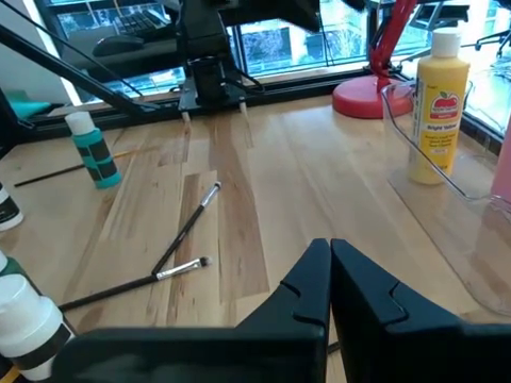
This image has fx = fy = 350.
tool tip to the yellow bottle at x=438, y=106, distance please Measured at the fingertips, my distance to the yellow bottle at x=438, y=106 is 0.29 meters.
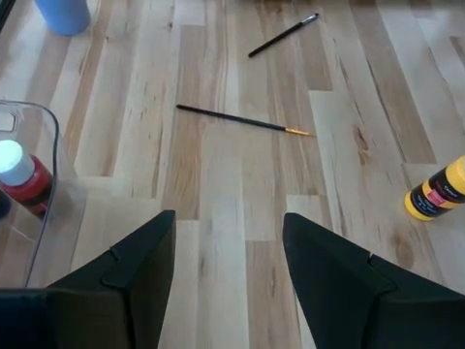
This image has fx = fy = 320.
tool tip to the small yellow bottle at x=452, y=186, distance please Measured at the fingertips, my distance to the small yellow bottle at x=452, y=186 is 0.25 meters.
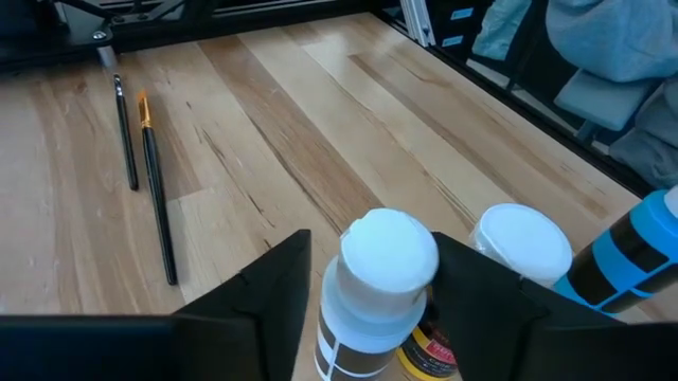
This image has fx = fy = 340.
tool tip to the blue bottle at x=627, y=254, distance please Measured at the fingertips, my distance to the blue bottle at x=627, y=254 is 0.13 meters.
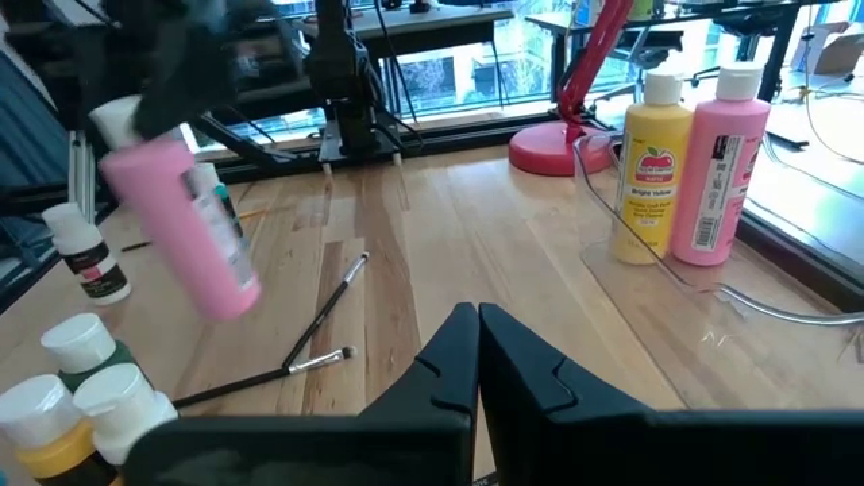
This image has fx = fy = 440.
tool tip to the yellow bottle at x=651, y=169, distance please Measured at the fingertips, my distance to the yellow bottle at x=651, y=169 is 0.30 meters.
